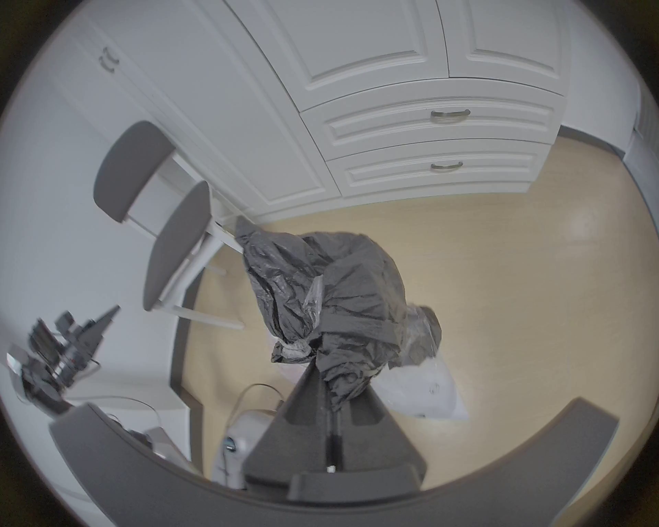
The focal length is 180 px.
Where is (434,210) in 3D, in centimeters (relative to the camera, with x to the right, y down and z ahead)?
(40.7, -21.0, 61.2)

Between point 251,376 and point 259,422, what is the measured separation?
36.7 cm

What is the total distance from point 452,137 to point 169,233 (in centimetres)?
94.1

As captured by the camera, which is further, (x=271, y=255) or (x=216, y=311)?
(x=216, y=311)

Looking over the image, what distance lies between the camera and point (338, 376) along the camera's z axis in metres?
0.063

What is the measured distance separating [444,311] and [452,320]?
39 millimetres

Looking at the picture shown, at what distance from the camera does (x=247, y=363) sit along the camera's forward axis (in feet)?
2.209

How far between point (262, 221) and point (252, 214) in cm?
7.1

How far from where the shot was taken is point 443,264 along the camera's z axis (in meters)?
0.528

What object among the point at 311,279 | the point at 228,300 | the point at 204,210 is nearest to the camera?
the point at 311,279

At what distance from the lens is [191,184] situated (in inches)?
26.13

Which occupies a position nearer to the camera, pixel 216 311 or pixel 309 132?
pixel 309 132

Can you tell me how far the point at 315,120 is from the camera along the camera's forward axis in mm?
416

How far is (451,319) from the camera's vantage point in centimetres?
45.7

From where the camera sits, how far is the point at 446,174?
513 millimetres

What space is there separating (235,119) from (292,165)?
0.815 ft

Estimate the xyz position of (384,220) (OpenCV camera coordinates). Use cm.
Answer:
(22.0, -17.6, 68.3)

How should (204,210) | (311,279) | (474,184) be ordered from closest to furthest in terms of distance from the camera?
(311,279)
(204,210)
(474,184)

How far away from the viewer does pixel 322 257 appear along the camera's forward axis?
3.50 inches

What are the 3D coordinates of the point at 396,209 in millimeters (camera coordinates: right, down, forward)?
(273, -223, 681)

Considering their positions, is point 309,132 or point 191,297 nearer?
point 309,132

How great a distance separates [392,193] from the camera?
0.660m

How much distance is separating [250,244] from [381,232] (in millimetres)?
637
